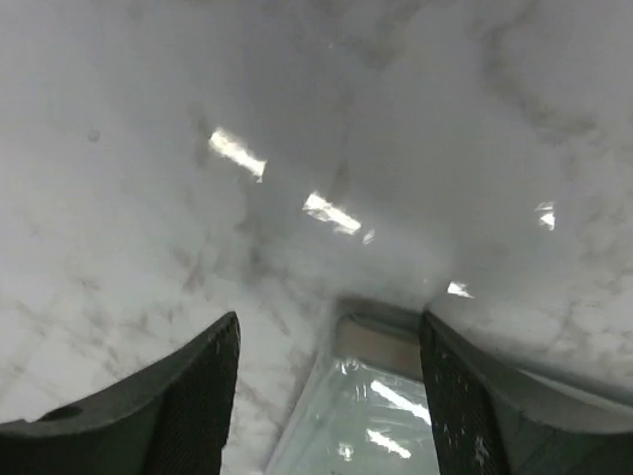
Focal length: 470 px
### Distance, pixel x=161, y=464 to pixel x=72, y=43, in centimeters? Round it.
Between pixel x=161, y=464 and pixel x=72, y=43, the distance is 9 centimeters.

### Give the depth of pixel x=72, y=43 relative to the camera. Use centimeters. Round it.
The camera is separated from pixel x=72, y=43 by 10 centimeters.

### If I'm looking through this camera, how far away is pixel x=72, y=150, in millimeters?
Relative to the camera, pixel x=72, y=150 sits at a depth of 126 millimeters.

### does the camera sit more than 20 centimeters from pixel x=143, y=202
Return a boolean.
false

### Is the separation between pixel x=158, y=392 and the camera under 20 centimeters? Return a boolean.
true

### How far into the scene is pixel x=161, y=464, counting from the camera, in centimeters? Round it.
Measured from the camera, pixel x=161, y=464 is 8 centimeters away.

